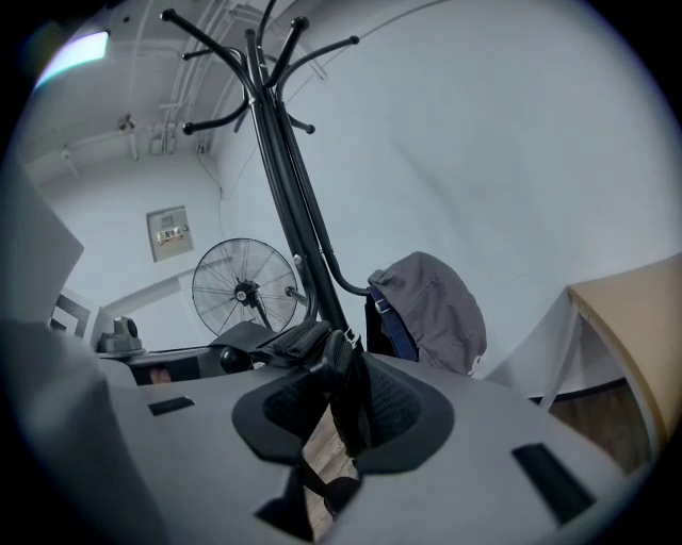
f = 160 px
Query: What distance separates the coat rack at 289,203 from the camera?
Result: About 183 millimeters.
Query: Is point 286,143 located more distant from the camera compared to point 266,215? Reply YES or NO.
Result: NO.
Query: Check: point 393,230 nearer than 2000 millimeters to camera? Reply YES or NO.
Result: YES.
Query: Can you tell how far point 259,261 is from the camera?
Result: About 1147 millimeters.
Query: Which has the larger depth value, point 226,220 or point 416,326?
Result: Point 226,220.
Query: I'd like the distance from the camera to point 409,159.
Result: About 537 millimeters.
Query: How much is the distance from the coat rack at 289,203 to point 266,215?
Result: About 1234 millimeters.
